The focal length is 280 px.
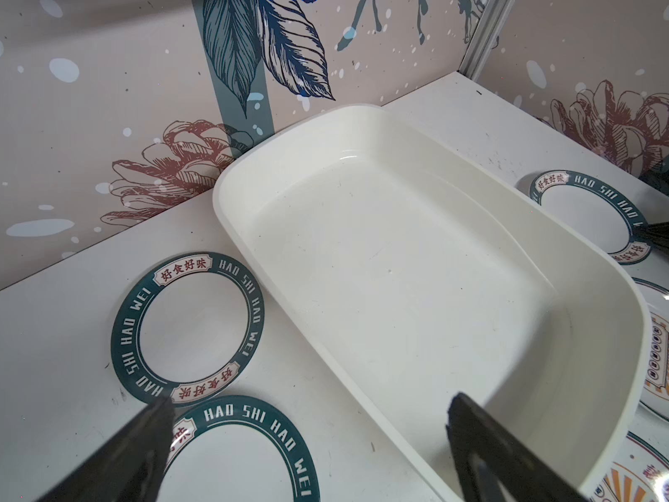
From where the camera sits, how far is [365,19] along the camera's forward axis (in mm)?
476

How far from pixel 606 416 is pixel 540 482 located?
0.303 metres

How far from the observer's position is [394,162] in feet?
1.612

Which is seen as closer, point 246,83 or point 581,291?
point 581,291

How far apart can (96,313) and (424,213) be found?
48.9cm

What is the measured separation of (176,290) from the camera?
362 mm

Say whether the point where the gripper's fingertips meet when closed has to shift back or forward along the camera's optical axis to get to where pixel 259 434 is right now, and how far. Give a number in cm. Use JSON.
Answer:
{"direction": "forward", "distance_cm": 20.0}

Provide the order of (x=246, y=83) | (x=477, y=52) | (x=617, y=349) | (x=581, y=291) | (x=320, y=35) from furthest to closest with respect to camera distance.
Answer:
(x=477, y=52) → (x=320, y=35) → (x=246, y=83) → (x=581, y=291) → (x=617, y=349)

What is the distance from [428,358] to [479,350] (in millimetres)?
68

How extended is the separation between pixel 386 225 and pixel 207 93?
0.318 metres

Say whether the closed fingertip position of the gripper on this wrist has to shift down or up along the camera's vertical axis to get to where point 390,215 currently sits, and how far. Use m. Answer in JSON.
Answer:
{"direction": "up", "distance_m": 0.102}

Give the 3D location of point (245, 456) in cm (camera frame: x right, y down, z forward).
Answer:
(-9.2, 19.6, 28.6)

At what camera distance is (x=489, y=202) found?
1.378ft

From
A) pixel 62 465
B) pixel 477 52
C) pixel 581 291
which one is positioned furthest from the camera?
pixel 477 52

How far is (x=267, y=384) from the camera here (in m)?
0.326

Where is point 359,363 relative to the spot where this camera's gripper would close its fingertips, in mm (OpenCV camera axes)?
(38, 77, 252)

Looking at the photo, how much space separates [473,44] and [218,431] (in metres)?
0.898

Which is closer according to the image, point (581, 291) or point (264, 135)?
point (581, 291)

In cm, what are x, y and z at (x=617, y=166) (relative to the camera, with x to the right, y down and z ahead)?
(59.2, -16.6, 64.6)

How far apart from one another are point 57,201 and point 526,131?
829 millimetres

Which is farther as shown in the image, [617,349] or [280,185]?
[280,185]

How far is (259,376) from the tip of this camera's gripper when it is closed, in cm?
26.3

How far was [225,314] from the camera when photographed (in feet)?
1.164

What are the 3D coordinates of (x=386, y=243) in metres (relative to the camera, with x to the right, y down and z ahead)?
(0.077, -0.011, 0.435)

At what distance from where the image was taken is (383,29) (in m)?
0.517

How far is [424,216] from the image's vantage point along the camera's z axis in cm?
46.9

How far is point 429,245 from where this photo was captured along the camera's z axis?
44.2 centimetres
